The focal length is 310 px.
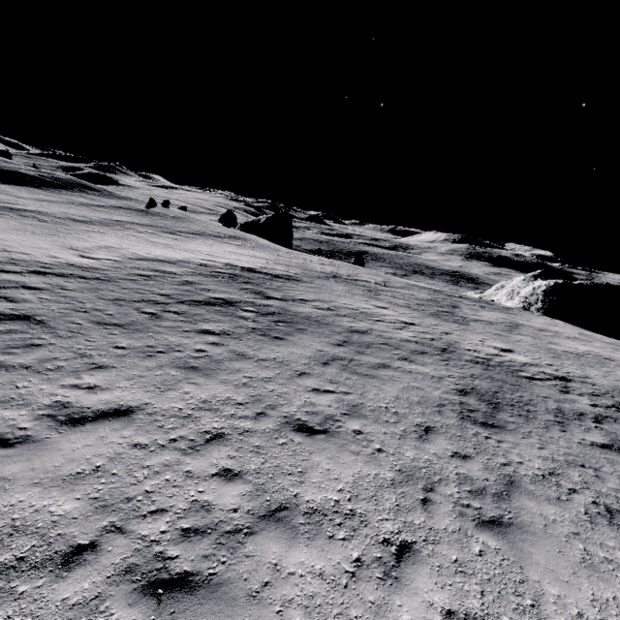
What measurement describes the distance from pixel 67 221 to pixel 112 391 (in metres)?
28.5

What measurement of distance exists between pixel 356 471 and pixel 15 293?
537 inches

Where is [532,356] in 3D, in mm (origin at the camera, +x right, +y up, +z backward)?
(12797, -2704, -17844)

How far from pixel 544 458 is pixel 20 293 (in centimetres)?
1837

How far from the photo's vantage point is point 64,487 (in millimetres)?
4992

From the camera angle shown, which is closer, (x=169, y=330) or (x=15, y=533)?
(x=15, y=533)

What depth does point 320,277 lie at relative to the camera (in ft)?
91.6

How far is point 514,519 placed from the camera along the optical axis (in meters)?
6.31

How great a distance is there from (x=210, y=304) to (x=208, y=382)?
22.7 feet

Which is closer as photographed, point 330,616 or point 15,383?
point 330,616

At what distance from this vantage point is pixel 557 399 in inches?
505

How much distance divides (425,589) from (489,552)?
65.0 inches

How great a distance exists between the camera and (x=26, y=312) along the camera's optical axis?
10.4 m

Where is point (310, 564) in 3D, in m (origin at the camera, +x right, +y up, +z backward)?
(0.01, -3.82, -4.65)

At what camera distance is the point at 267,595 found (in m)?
4.16

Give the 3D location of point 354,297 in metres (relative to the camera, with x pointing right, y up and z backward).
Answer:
(3.28, 0.90, -23.05)

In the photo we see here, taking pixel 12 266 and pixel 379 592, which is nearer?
pixel 379 592

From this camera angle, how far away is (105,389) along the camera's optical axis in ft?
24.7

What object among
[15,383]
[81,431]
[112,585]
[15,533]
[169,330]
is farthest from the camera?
[169,330]

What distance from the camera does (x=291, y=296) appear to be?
1955cm

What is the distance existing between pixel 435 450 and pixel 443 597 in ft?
11.9

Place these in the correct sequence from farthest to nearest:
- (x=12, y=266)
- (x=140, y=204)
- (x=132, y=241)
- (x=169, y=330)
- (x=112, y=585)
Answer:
(x=140, y=204) → (x=132, y=241) → (x=12, y=266) → (x=169, y=330) → (x=112, y=585)

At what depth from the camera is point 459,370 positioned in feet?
44.9
